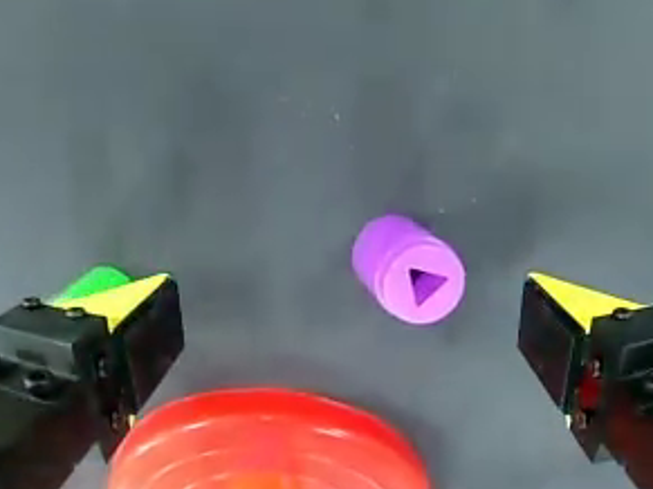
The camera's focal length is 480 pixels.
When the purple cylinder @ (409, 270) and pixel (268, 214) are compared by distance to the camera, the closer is the purple cylinder @ (409, 270).
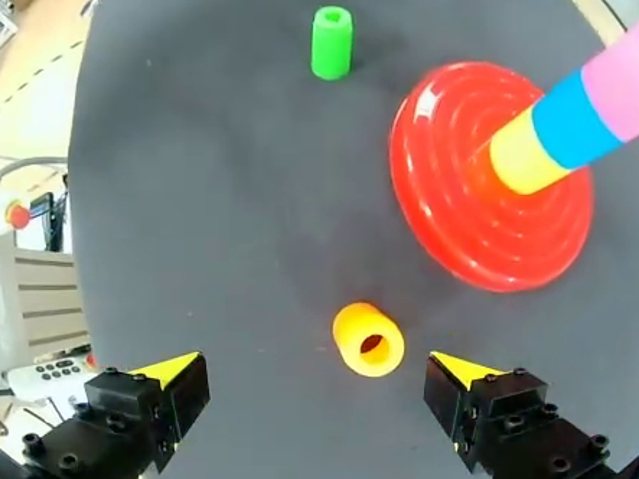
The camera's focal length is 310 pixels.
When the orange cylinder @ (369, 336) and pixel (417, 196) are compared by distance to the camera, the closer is the orange cylinder @ (369, 336).
